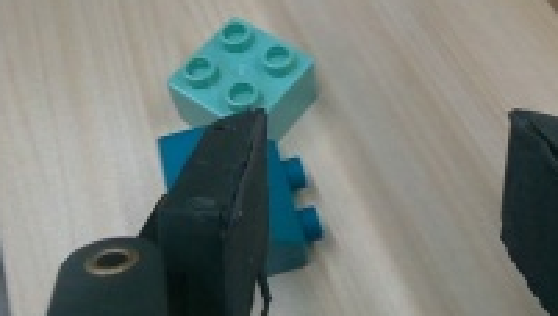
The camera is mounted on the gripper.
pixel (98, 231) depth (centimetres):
17.6
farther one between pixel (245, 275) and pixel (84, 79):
pixel (84, 79)
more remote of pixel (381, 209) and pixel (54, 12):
pixel (54, 12)
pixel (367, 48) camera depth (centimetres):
20.0
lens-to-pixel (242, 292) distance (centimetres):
8.0
